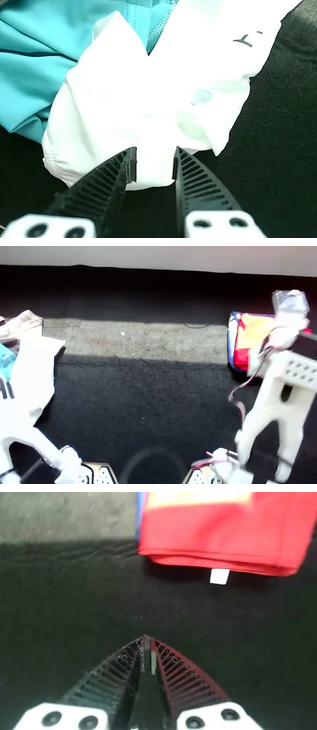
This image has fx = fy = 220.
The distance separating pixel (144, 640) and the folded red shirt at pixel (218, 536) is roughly 136 mm.
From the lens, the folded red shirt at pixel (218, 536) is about 213 mm away.
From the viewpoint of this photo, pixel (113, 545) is 254 mm away.
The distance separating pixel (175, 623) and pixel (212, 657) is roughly 65 mm.
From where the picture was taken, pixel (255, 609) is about 271 mm away.
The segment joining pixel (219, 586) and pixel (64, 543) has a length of 183 mm.
